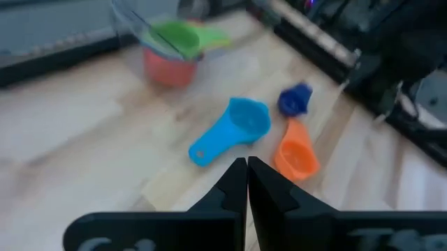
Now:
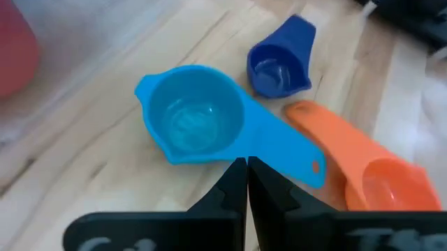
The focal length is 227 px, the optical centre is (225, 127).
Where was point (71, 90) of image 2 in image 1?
[204, 90]
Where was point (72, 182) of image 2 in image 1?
[205, 125]
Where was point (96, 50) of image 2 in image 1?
[214, 77]
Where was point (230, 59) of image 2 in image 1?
[271, 96]
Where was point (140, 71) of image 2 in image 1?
[232, 90]
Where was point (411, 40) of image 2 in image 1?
[366, 110]
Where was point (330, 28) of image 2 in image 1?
[321, 94]
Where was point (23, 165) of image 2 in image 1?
[187, 113]
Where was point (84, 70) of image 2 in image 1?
[209, 84]
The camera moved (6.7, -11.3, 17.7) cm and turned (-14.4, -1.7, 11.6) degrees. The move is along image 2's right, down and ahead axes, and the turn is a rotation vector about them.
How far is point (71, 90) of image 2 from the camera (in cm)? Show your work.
In image 1: (204, 90)
Lens distortion: small
Without the rotation = (204, 90) rotated by (14.4, 1.7, -11.6) degrees = (196, 33)
Disparity in x = 196 - 71 = 125 px
Pixels from centre = 196 - 225 = -29 px
Depth = (focal length · move right - pixels from centre · move ahead) / disparity = (227 · 6.7 - (-29) · 17.7) / 125 = (1520.9 - (-513.3)) / 125 = 2034.2 / 125 = 16.3 cm
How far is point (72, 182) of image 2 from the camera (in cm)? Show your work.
In image 1: (205, 125)
Lens distortion: small
Without the rotation = (205, 125) rotated by (14.4, 1.7, -11.6) degrees = (205, 71)
Disparity in x = 205 - 72 = 133 px
Pixels from centre = 205 - 225 = -20 px
Depth = (focal length · move right - pixels from centre · move ahead) / disparity = (227 · 6.7 - (-20) · 17.7) / 133 = (1520.9 - (-354)) / 133 = 1874.9 / 133 = 14.1 cm
